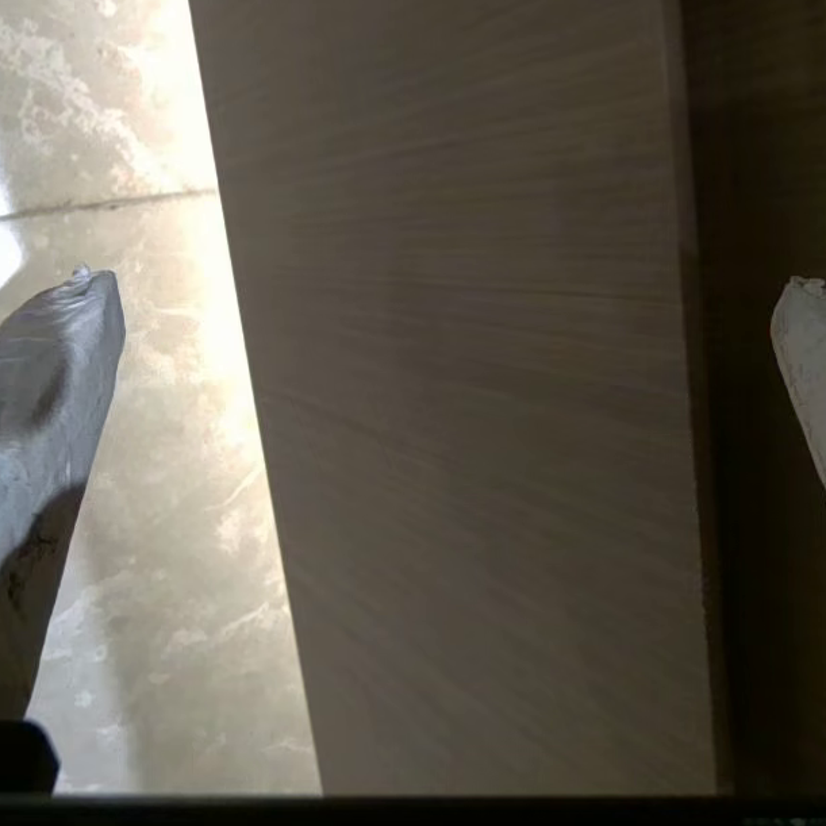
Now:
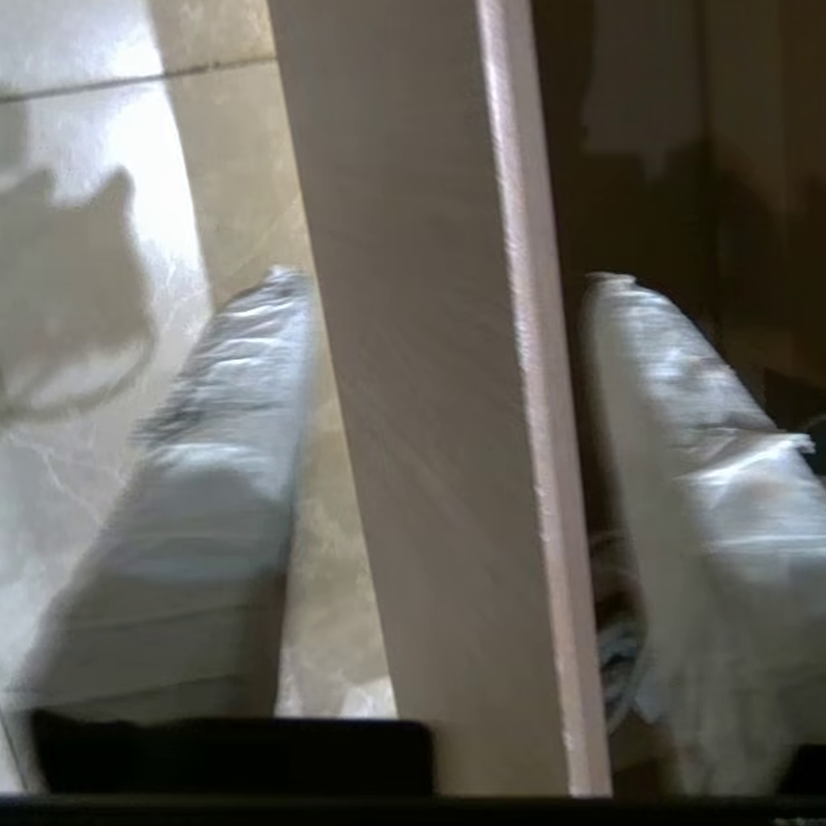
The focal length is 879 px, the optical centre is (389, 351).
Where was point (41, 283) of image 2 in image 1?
out of view
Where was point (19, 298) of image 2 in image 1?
out of view
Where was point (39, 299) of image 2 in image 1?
out of view
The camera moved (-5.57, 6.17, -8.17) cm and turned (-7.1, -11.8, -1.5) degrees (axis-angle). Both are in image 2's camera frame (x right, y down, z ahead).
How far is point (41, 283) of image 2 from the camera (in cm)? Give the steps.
In image 1: out of view, so can't triangulate
Estimated depth ≈ 63.0 cm
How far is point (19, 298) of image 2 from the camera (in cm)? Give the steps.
In image 1: out of view, so can't triangulate
Estimated depth ≈ 62.9 cm
